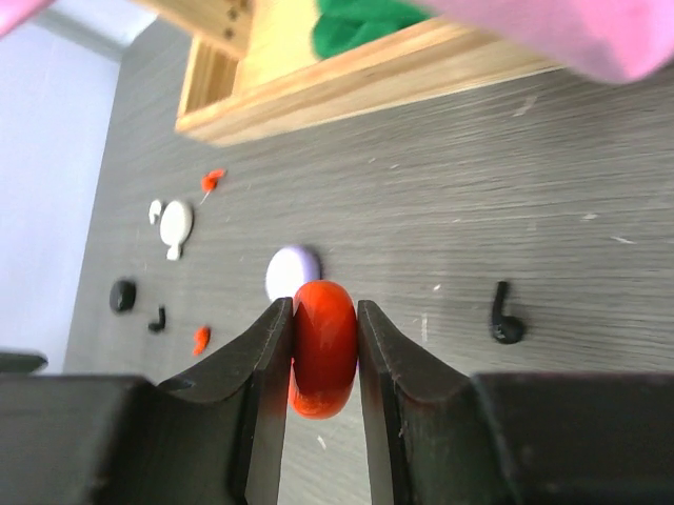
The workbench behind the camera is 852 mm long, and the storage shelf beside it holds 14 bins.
Input: What's the distance to the red round case at x=323, y=358 from the camera position? [inches] Just the number.
Output: 5.1
Input: Determine the distance from the point at x=156, y=209 to the red round case at x=323, y=358. [inches] Just the number.
Output: 18.5
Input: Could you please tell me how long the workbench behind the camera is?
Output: It is 852 mm long.
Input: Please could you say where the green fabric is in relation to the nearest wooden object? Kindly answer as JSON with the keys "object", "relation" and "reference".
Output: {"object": "green fabric", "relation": "in", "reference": "wooden box"}
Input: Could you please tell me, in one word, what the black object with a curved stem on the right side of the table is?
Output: Earbud
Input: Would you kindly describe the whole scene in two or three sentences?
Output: A dark gripper reaches over a grey, wood-grained surface and holds a glossy orange-red, rounded object. Small red, black and white items are scattered across the surface, along with a rounded white and lavender object. At the top there is a light wooden box with green fabric in it, and some pink material hangs into view.
Input: For the surface at x=332, y=63 and the surface at x=392, y=356, which is farther from the camera?
Output: surface at x=332, y=63
